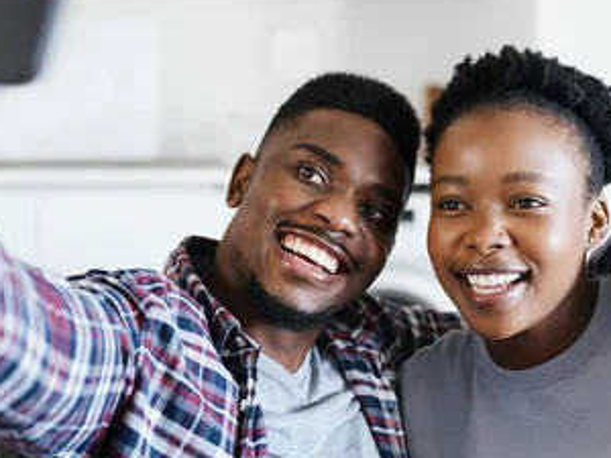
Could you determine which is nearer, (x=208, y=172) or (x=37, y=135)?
(x=208, y=172)

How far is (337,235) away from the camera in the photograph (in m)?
1.28

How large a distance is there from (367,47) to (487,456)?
3.04 metres

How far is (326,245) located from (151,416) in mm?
318

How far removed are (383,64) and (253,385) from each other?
3100 mm

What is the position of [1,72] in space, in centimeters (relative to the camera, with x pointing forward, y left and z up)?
(50, 14, 7)

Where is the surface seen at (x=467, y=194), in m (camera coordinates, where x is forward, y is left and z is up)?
(1.25, -0.17, 0.04)

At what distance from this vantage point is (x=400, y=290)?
3.31 meters

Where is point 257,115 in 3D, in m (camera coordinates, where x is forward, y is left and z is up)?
(4.11, 0.17, 0.41)

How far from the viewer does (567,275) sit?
126 centimetres

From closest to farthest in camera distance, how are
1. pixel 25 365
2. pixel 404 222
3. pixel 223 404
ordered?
pixel 25 365 → pixel 223 404 → pixel 404 222

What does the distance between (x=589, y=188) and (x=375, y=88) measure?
279mm

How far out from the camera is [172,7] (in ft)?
13.4

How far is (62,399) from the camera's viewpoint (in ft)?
2.83

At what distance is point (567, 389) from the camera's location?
125 cm

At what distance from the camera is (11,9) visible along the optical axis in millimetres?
507

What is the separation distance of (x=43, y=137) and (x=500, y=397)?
3079 mm

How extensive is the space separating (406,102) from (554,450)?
1.53 ft

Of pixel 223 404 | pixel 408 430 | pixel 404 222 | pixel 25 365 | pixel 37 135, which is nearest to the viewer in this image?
pixel 25 365

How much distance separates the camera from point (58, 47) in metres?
0.53

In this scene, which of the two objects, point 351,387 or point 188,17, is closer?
point 351,387

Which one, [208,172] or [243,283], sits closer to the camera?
[243,283]

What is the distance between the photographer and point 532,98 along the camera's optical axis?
4.18 feet
